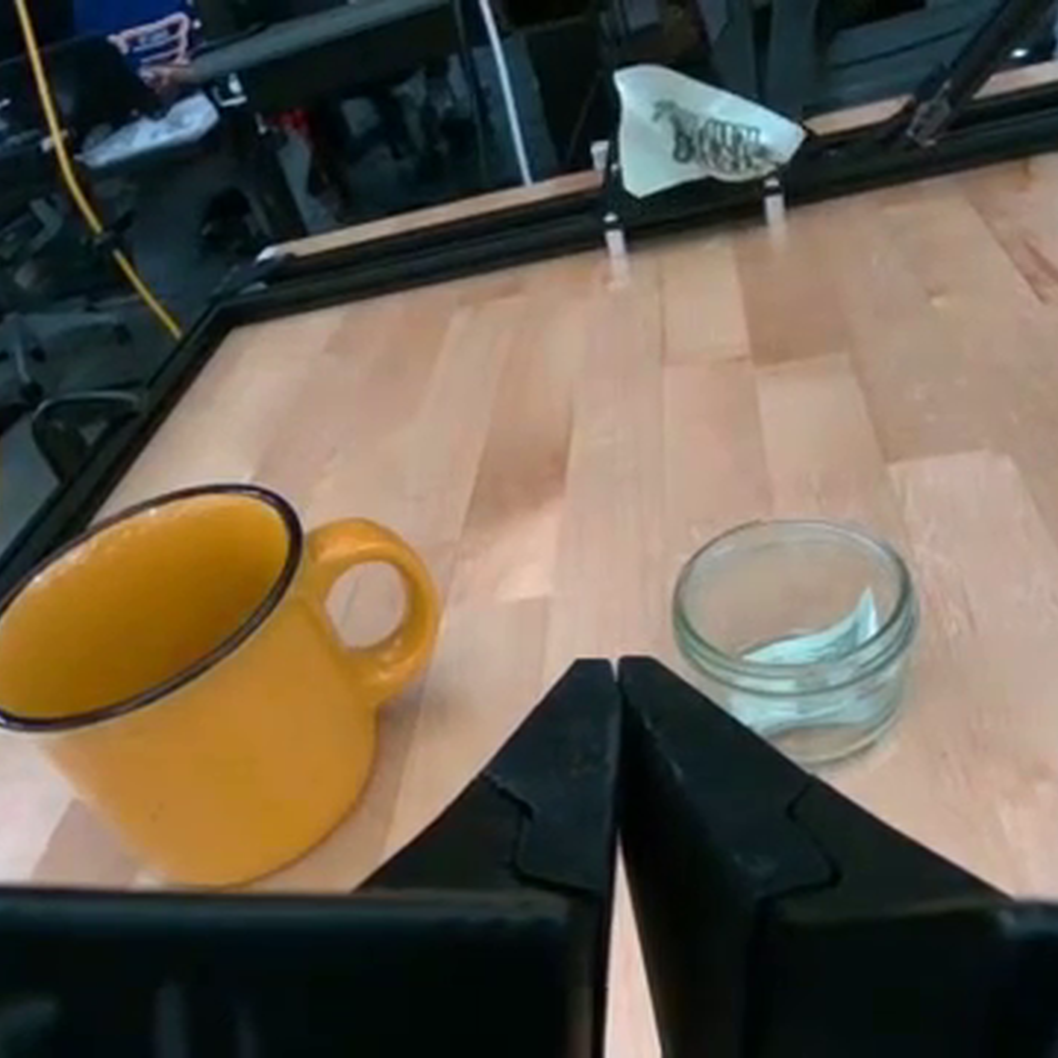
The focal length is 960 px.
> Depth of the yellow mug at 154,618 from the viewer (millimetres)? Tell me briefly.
The estimated depth of the yellow mug at 154,618 from the camera is 350 millimetres.
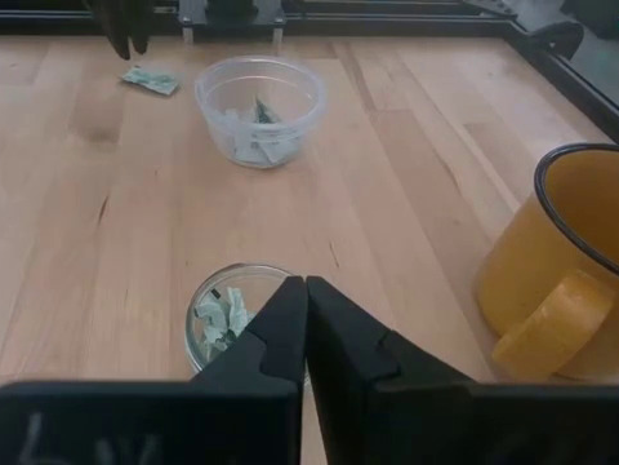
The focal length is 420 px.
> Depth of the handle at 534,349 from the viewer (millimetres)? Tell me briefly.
The estimated depth of the handle at 534,349 from the camera is 193 millimetres.
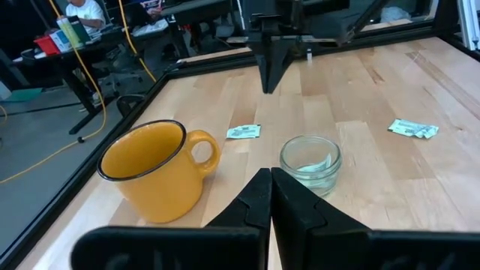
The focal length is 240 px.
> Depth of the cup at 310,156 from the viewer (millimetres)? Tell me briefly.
The estimated depth of the cup at 310,156 from the camera is 326 millimetres.
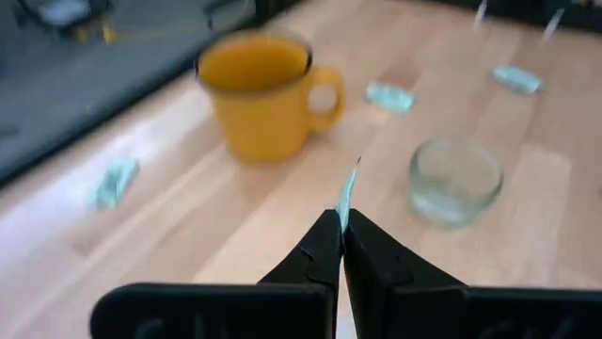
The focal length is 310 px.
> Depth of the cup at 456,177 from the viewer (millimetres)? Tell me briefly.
The estimated depth of the cup at 456,177 from the camera is 286 millimetres.
